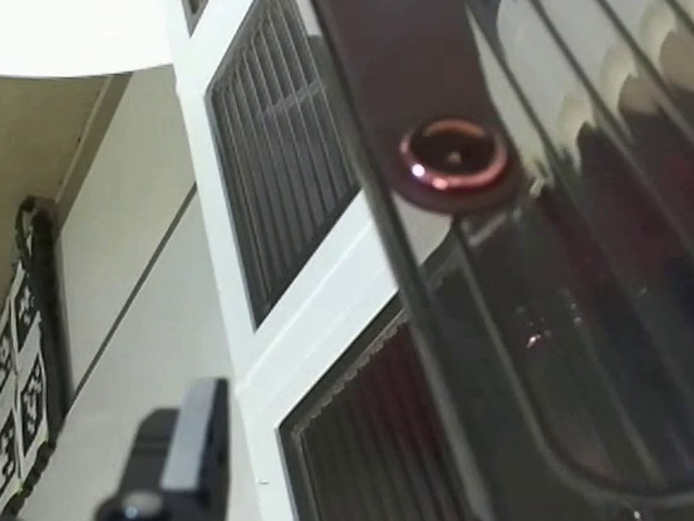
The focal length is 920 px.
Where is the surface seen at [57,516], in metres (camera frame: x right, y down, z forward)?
(-0.610, 0.538, 1.882)

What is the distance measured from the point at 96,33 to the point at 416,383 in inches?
27.11

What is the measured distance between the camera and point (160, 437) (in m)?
0.136

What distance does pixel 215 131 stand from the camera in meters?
0.609

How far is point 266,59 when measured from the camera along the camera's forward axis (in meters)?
0.560

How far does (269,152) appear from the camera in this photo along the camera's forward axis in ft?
1.780

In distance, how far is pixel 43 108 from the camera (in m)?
2.016

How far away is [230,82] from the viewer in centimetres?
60.1

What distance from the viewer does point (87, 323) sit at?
1876mm

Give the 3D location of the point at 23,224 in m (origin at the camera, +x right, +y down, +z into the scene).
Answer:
(-0.774, -0.087, 2.171)

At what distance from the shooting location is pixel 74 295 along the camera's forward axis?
78.27 inches

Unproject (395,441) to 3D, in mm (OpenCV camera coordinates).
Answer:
(21, 79, 397)

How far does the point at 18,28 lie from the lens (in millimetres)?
921
